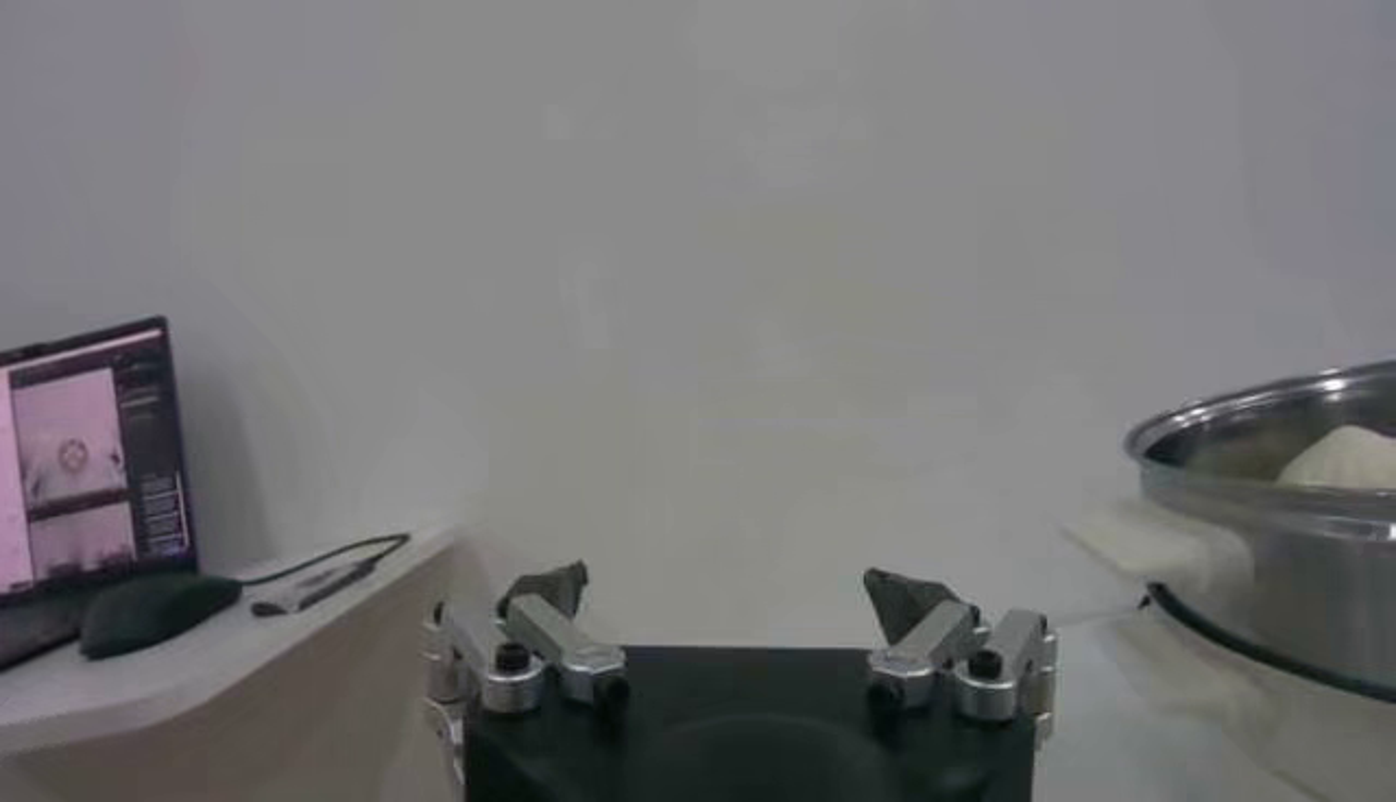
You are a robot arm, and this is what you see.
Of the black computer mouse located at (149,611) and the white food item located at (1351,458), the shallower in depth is the white food item.
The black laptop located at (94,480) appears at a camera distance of 26 inches.
